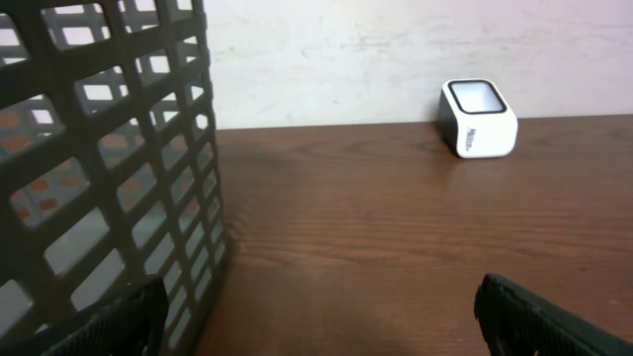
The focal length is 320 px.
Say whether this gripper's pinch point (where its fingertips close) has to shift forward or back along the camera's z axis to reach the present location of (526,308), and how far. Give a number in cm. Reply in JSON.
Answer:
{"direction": "back", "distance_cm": 2.2}

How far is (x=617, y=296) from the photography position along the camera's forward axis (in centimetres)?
27.9

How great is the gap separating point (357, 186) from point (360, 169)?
46mm

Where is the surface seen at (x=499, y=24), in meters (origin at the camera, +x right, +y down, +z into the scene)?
(0.299, -0.256, 0.526)

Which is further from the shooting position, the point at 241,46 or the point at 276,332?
the point at 241,46

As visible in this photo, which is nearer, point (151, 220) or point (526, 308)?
point (526, 308)

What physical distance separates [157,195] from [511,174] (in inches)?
17.81

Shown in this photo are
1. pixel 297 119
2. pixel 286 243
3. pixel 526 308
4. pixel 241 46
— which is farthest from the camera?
pixel 297 119

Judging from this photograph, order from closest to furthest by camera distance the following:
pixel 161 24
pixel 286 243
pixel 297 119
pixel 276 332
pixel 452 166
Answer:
pixel 161 24 → pixel 276 332 → pixel 286 243 → pixel 452 166 → pixel 297 119

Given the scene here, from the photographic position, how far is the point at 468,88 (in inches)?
20.14

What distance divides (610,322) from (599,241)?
0.108 meters

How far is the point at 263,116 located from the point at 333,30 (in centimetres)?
20.0

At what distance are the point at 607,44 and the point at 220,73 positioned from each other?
0.670m

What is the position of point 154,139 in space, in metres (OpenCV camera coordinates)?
(-0.081, -0.019, 0.158)

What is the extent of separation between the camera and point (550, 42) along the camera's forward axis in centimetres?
54.0

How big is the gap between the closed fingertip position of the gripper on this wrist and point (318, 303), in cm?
20.4

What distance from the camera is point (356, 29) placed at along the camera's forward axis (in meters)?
0.533

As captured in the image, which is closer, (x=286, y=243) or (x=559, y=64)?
(x=286, y=243)

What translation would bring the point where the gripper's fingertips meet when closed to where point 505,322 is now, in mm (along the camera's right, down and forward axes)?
(49, 3, -14)

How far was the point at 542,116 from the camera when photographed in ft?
1.996

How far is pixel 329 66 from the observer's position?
1.855ft

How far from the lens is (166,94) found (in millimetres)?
166

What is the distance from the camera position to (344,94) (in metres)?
0.590

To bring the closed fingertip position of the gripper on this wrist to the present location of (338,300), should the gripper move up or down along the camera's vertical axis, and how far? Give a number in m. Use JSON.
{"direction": "down", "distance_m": 0.075}

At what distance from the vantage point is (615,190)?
40.8cm

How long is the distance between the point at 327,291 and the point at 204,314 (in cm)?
10.8

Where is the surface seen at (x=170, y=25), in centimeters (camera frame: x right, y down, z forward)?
(-7.8, -8.0, 16.6)
